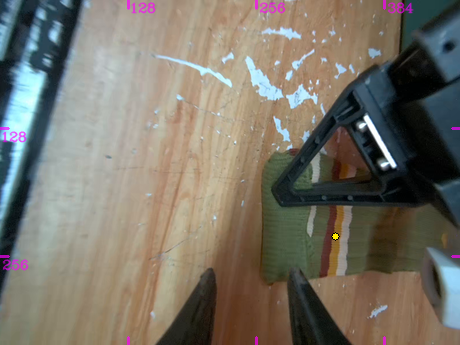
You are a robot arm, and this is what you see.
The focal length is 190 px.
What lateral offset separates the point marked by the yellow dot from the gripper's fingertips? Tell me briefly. 0.075 m to the right, more or less.
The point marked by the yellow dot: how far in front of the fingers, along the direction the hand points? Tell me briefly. 0.065 m from the fingertips.
